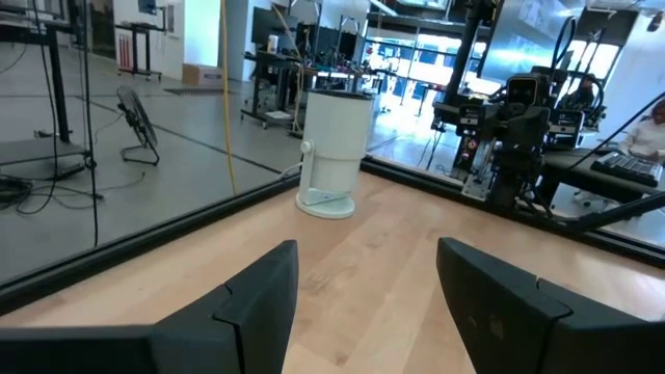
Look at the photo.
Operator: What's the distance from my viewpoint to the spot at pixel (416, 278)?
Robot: 17.2 inches.
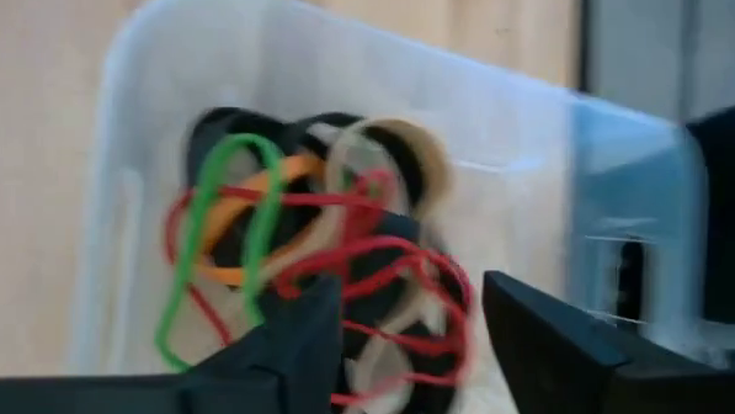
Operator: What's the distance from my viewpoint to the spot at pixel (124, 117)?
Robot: 5.9 inches.
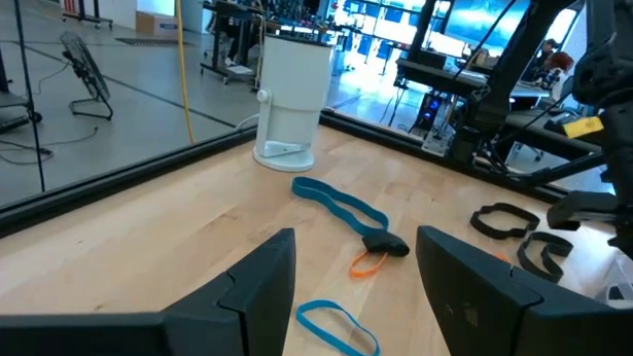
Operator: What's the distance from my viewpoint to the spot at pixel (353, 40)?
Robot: 150.0 inches.
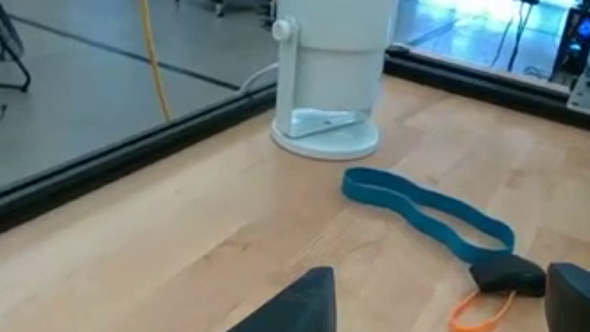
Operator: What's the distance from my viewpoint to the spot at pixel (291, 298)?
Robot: 3.6 inches.
